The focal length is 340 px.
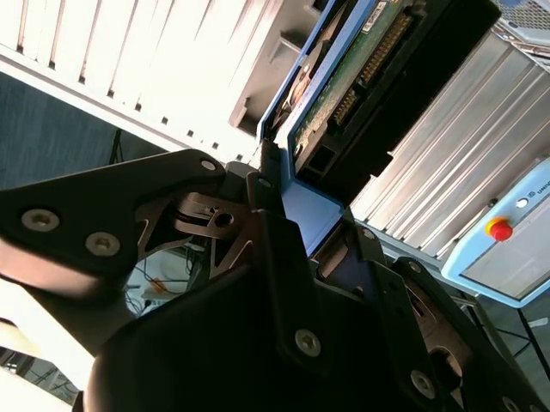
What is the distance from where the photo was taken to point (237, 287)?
7.7 cm

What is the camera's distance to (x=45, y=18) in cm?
41.9

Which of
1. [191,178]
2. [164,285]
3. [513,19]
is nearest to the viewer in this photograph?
[191,178]

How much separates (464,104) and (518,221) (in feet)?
0.683

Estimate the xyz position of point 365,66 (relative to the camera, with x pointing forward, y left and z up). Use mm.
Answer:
(112, -30, 46)

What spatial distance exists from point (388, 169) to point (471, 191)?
0.483 feet

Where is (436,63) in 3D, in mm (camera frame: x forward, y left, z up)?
(105, -51, 43)

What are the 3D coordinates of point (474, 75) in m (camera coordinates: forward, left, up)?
(0.449, -0.268, 0.171)

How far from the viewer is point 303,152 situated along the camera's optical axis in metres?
0.132

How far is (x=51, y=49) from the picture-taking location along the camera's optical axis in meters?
0.437

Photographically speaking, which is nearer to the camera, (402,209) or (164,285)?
(402,209)

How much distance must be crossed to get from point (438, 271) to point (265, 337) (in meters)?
0.647

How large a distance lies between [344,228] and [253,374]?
80 mm

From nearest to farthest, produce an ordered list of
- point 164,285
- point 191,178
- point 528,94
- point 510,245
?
point 191,178
point 528,94
point 510,245
point 164,285

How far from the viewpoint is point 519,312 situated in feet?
6.057

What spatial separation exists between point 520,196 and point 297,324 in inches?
22.09

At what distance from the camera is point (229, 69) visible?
1.473ft

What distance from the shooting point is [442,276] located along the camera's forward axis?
2.083 feet

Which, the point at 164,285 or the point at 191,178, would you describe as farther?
the point at 164,285

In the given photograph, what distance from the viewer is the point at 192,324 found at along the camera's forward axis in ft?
0.211

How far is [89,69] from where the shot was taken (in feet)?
1.479

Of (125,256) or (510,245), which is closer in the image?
(125,256)

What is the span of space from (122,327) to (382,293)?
6.5cm
